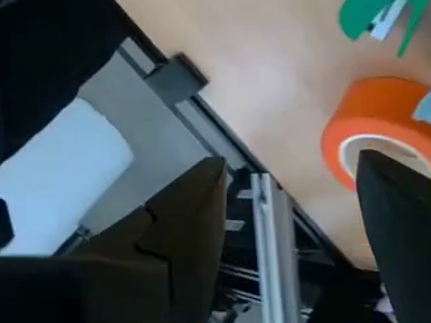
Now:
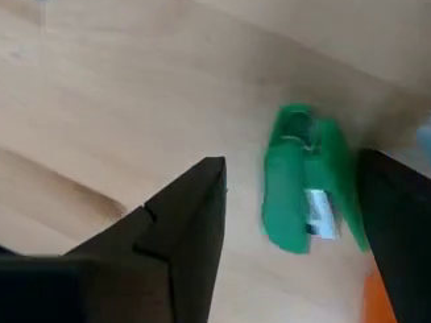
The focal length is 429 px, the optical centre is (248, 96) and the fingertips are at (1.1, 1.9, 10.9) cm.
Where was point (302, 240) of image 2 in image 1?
[359, 32]
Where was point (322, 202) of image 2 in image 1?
[396, 9]
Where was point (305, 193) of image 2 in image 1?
out of view
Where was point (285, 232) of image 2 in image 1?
[354, 23]
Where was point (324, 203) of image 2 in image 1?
[397, 11]
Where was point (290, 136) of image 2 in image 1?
out of view
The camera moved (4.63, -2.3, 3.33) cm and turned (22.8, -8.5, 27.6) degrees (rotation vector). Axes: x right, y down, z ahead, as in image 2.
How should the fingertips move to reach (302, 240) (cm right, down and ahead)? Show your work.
Match in image 1: (359, 32)
Lens distortion: small
Without the rotation = (359, 32) rotated by (-22.8, 8.5, -27.6) degrees = (424, 137)
Parallax in x = 424 - 302 = 122 px
Pixels from centre = 424 - 248 = 176 px
Depth = (focal length · move right - pixels from centre · move ahead) / parallax = (429 · 4.63 - 176 · 3.33) / 122 = (1986.27 - 586.08) / 122 = 1400.19 / 122 = 11.5 cm
Right of the camera = (x - centre x) · depth / focal length = (302 - 248) · 11.5 / 429 = 1.4 cm
Down from the camera = (y - centre y) · depth / focal length = (240 - 96) · 11.5 / 429 = 3.9 cm
Offset = (right, down, depth) - fingertips = (1.4, 3.9, 11.5) - (1.1, 1.9, 10.9) = (0.3, 2.0, 0.6) cm
Between the fingers? no
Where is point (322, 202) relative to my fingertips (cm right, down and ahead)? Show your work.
Match in image 1: (396, 9)
Lens distortion: small
Without the rotation = (396, 9) rotated by (-22.8, 8.5, -27.6) degrees = (444, 99)
Parallax in x = 444 - 322 = 122 px
Pixels from centre = 444 - 248 = 196 px
Depth = (focal length · move right - pixels from centre · move ahead) / parallax = (429 · 4.63 - 196 · 3.33) / 122 = (1986.27 - 652.68) / 122 = 1333.59 / 122 = 10.9 cm
Right of the camera = (x - centre x) · depth / focal length = (322 - 248) · 10.9 / 429 = 1.9 cm
Down from the camera = (y - centre y) · depth / focal length = (202 - 96) · 10.9 / 429 = 2.7 cm
Offset = (right, down, depth) - fingertips = (1.9, 2.7, 10.9) - (1.1, 1.9, 10.9) = (0.8, 0.8, 0.0) cm
Between the fingers? yes
